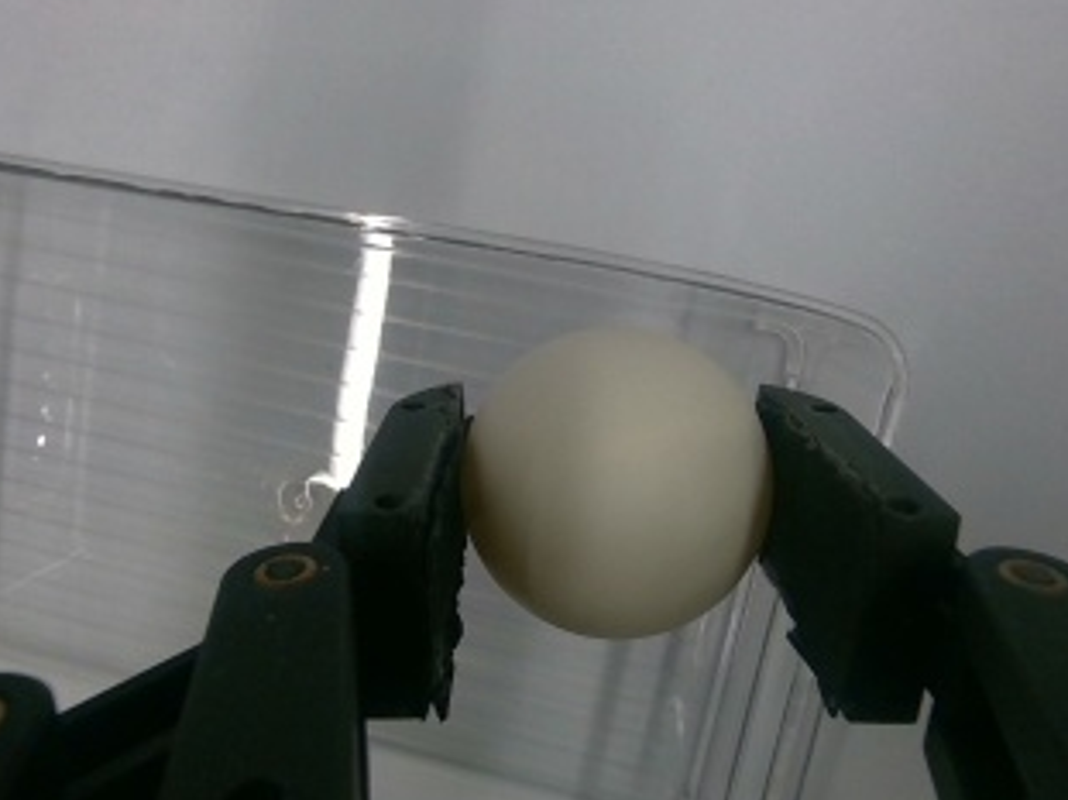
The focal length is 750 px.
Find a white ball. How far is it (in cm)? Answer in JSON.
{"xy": [616, 485], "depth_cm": 7.7}
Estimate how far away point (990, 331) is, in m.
0.192
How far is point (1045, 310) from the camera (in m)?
0.189
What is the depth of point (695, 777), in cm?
22.5
